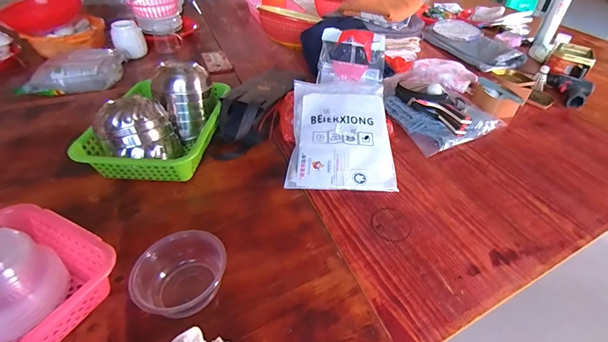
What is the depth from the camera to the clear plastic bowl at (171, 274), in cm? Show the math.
Edge pixels: (129, 274), (223, 274)
True span across the line of sight: about 13.1 cm
Span in pixels = 223 - 129 = 94 px
Focal length: about 310 px
Depth = focal length * true span / span in pixels = 310 * 13.1 / 94 = 43.2 cm
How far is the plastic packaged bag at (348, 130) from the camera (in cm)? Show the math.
Edge pixels: (284, 187), (398, 188)
True span across the line of sight: about 26.3 cm
Span in pixels = sqrt((398 - 284)^2 + (188 - 187)^2) = 114 px
Depth = focal length * true span / span in pixels = 310 * 26.3 / 114 = 71.5 cm
